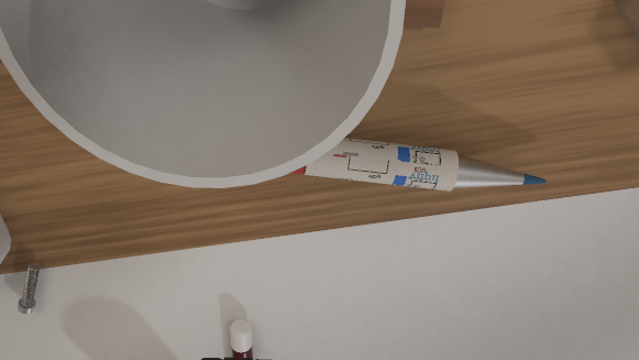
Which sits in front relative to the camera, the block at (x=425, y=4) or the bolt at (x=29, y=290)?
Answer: The block.
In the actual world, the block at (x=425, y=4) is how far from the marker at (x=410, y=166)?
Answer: 61 millimeters.
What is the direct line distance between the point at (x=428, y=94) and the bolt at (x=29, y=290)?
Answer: 201 millimeters.
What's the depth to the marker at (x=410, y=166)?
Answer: 236 millimeters.
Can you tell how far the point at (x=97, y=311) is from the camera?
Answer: 301 millimeters.
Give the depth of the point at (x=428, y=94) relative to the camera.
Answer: 236 millimeters.
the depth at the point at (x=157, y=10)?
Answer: 190 millimeters.
